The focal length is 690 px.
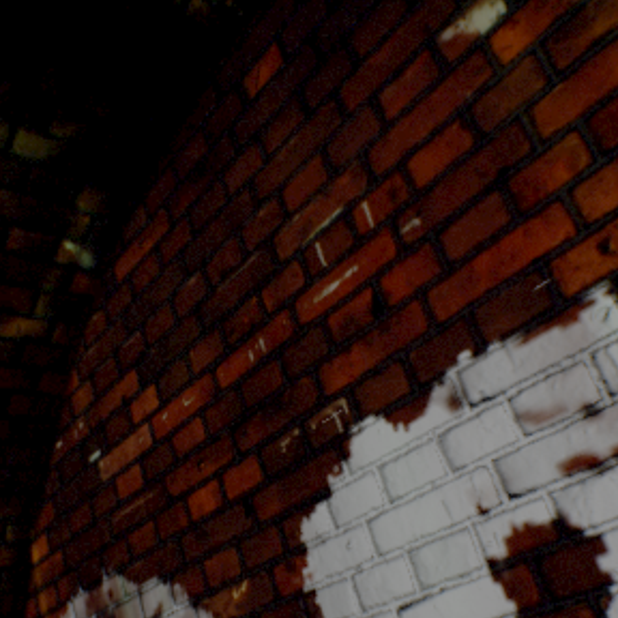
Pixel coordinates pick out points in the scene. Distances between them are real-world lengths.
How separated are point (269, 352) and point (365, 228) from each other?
0.38 m

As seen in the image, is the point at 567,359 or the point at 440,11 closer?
the point at 567,359

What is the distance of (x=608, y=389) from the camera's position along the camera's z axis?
1.15 m

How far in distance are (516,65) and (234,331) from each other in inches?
33.7

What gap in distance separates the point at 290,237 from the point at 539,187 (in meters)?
0.61

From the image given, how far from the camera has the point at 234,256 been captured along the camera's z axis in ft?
6.03

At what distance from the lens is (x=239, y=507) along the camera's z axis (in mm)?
1665

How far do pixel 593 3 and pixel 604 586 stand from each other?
0.98 meters

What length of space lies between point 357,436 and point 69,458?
1.24m

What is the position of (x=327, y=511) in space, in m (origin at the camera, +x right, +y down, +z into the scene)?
(0.04, 0.45, 1.48)

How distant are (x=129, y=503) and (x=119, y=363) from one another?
441 mm

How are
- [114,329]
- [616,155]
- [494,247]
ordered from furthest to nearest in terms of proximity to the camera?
[114,329]
[494,247]
[616,155]

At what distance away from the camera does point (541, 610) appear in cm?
113

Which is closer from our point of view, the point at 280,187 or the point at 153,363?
the point at 280,187

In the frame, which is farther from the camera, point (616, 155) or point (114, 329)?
point (114, 329)

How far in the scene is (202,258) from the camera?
1.93 m

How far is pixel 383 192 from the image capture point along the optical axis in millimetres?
1542

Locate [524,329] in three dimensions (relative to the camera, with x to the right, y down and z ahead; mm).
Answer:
(382, 46, 1264)

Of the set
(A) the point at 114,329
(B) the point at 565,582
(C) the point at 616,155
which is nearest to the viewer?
(B) the point at 565,582

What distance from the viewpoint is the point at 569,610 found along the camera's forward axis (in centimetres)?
110

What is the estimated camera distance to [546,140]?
1.31 metres

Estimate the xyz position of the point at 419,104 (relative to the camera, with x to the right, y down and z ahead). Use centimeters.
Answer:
(22, -40, 152)

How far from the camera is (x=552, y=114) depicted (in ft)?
4.32
